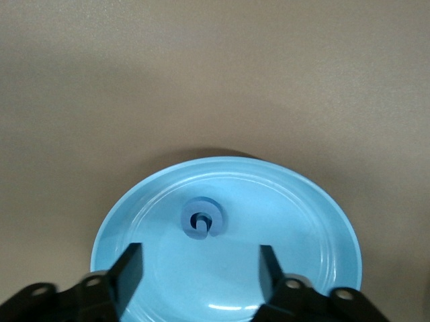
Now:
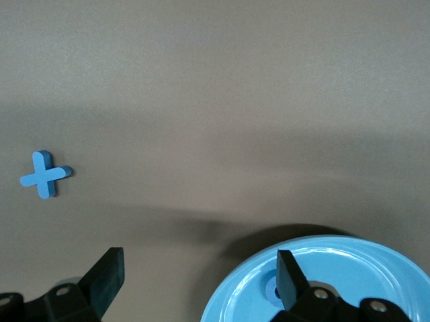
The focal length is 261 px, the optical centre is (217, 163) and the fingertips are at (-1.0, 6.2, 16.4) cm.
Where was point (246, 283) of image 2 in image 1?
[159, 200]
